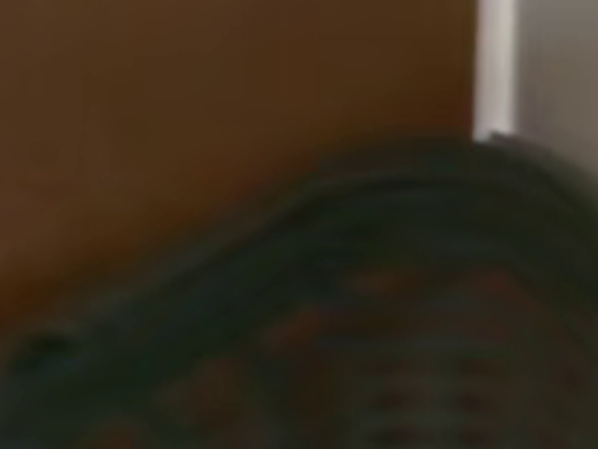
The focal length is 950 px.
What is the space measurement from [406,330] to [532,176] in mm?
79

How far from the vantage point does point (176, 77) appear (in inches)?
17.45

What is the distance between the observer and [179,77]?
1.457 ft

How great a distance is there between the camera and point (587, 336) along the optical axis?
29.6 centimetres

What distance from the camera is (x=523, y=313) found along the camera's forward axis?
0.322 metres

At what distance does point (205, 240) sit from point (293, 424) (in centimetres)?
9.3

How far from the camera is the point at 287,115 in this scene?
1.584 ft

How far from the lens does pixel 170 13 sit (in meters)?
0.425

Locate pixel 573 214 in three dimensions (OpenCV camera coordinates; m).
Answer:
(0.085, -0.004, 0.286)

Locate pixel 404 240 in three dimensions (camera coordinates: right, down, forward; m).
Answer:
(0.035, 0.005, 0.312)

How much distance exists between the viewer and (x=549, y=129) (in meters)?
0.544

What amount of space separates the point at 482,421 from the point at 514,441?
0.051 feet

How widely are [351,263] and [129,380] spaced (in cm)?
7.6

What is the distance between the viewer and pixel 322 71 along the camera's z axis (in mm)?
480

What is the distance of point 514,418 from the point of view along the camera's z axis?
0.359 m

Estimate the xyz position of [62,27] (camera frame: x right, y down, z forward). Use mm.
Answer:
(-88, -75, 409)
